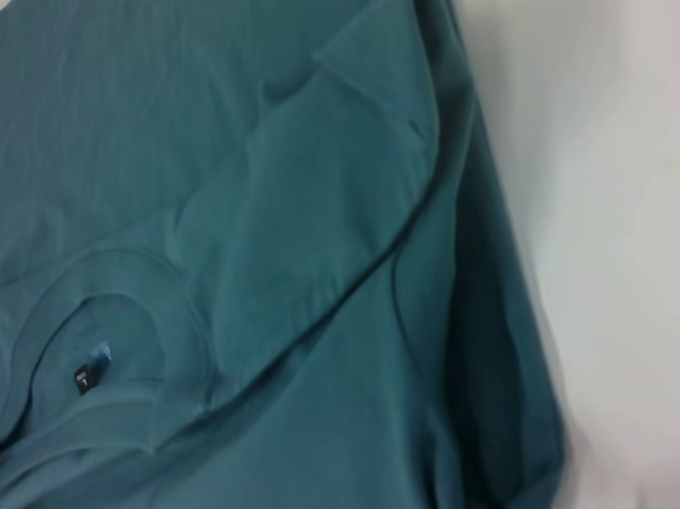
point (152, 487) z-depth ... 12.1 inches
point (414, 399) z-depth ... 8.0 inches
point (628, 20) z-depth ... 8.5 inches
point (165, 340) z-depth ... 12.4 inches
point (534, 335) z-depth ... 8.4 inches
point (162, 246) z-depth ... 13.2 inches
